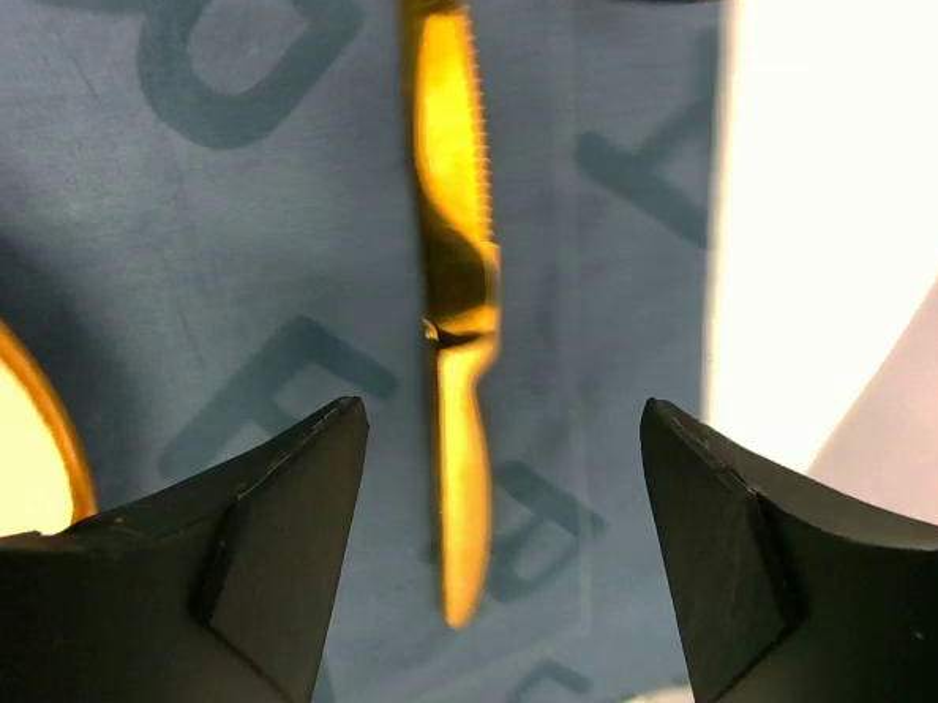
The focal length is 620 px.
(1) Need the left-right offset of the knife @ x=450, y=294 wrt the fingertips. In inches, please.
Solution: 0.5 inches left
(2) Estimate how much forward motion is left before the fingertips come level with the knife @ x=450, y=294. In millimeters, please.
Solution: about 26 millimeters
